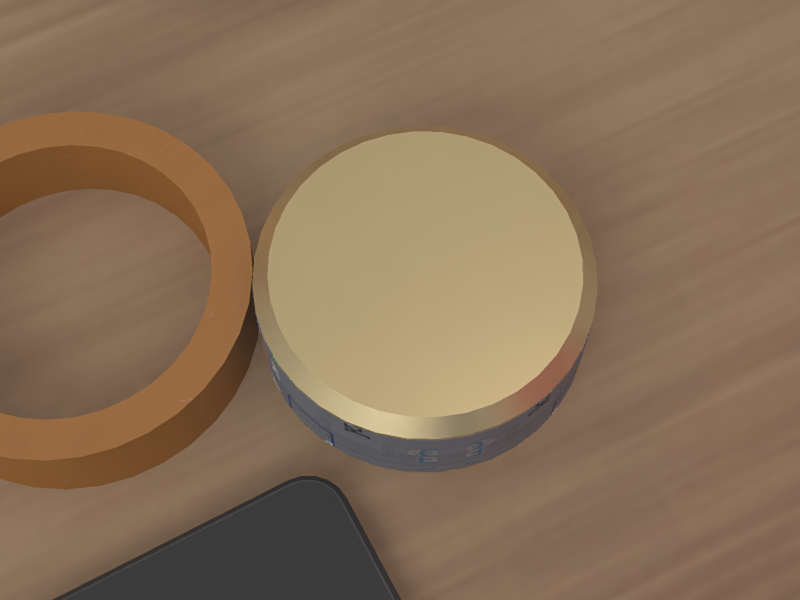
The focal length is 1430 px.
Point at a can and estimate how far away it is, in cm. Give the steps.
Location: (424, 297)
Opposite edges: (365, 462), (475, 133)
Size in pixels = √((475 - 365)² + (462 - 133)²) = 347 px
Real size ≈ 8.8 cm
Depth = focal length × real size / size in pixels = 1430 × 8.8 / 347 = 36.3 cm
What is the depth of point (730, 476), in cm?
36.4
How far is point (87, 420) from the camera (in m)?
0.34
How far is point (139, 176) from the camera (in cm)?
38.4
